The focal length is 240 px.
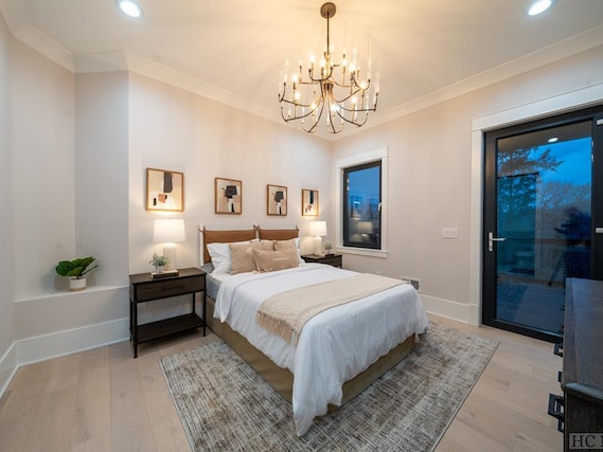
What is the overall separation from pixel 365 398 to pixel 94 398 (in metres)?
1.97

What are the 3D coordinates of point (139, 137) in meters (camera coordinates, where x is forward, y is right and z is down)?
(2.67, -1.80, -0.99)

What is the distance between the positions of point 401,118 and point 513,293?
2751 millimetres

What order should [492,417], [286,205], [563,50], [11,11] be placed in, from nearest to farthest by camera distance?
1. [492,417]
2. [11,11]
3. [563,50]
4. [286,205]

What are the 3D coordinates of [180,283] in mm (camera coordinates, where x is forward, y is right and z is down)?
(2527, -1272, 603)

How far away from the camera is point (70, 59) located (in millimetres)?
2500

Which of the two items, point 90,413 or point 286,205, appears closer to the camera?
point 90,413

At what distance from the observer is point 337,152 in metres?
4.65

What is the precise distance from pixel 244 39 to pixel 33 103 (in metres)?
2.11

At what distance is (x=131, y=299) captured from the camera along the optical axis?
2388 mm

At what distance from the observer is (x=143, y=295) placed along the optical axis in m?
2.31

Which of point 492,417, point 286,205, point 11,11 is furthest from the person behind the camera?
point 286,205

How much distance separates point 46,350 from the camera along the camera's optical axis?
221 cm

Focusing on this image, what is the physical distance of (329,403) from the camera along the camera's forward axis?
1.60m

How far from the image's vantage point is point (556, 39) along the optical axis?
2.29 metres

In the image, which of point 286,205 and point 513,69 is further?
point 286,205

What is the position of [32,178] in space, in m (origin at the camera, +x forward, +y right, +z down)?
(2.27, -2.56, -0.45)

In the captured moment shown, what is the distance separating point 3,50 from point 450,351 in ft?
15.7

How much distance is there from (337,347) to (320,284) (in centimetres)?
77

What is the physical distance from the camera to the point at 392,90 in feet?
10.4

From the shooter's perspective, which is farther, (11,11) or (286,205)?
(286,205)

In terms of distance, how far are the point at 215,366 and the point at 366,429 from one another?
4.36 ft

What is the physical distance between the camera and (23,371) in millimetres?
2037
